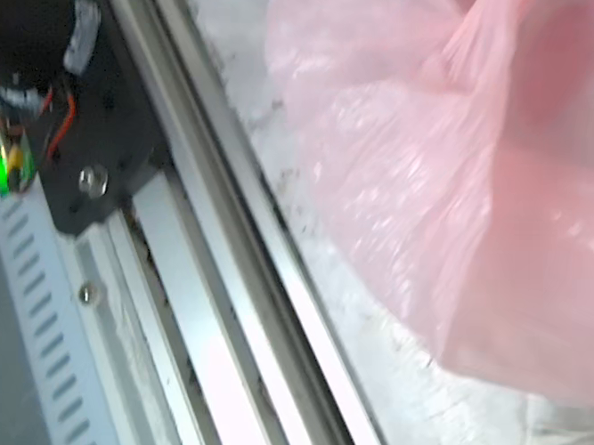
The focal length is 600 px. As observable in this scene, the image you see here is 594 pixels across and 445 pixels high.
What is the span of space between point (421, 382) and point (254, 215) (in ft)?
0.35

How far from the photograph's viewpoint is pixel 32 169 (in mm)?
354

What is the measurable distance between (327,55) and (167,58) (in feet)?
0.48

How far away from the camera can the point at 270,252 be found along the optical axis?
277 millimetres

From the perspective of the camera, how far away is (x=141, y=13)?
1.121ft

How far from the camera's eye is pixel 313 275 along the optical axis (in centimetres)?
25.7

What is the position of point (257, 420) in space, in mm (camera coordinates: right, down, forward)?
(-13, 76, 261)

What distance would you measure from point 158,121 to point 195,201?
0.154ft

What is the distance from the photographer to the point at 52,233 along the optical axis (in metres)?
0.35

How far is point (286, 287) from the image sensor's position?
0.27 metres

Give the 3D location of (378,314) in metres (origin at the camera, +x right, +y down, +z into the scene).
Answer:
(0.033, 0.034, 0.235)

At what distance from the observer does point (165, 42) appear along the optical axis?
0.33 meters

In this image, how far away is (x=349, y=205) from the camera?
0.624ft

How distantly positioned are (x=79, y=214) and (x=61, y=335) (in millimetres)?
57

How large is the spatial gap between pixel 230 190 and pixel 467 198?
154mm

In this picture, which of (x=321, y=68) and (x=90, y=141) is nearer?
(x=321, y=68)

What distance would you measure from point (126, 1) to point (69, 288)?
0.14 metres

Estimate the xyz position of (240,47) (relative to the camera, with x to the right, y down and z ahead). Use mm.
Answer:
(-24, -78, 300)

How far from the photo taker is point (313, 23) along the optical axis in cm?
21.2
